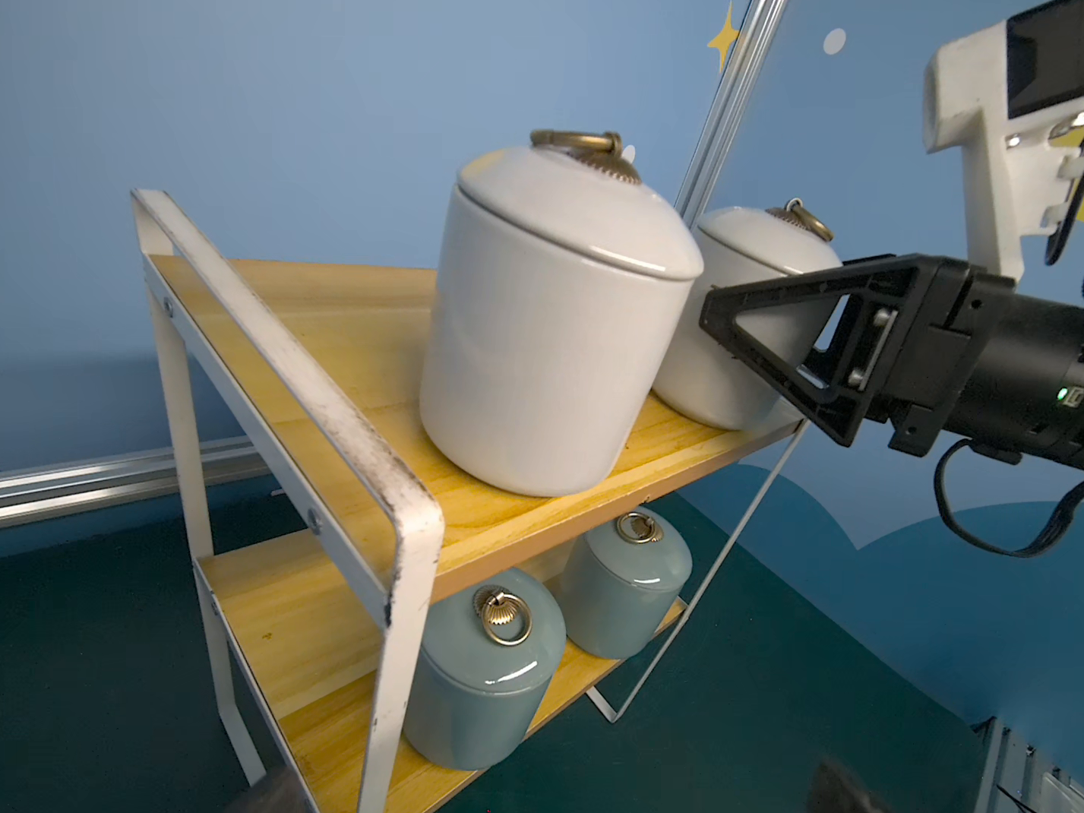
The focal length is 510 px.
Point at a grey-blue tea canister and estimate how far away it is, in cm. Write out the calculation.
Pixel: (627, 570)
Opposite edges: (579, 646), (659, 516)
Apparent size = √((659 - 579)² + (646 - 516)²) = 153 px
Actual size ≈ 9.6 cm
Depth = focal length × actual size / apparent size = 510 × 9.6 / 153 = 32.0 cm
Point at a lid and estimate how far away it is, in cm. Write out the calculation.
Pixel: (495, 631)
Opposite edges: (437, 668), (558, 610)
Apparent size = √((558 - 437)² + (668 - 610)²) = 134 px
Actual size ≈ 6.2 cm
Depth = focal length × actual size / apparent size = 510 × 6.2 / 134 = 23.6 cm
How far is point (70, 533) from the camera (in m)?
0.462
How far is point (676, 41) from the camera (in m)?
0.627
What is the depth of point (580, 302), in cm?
12.5
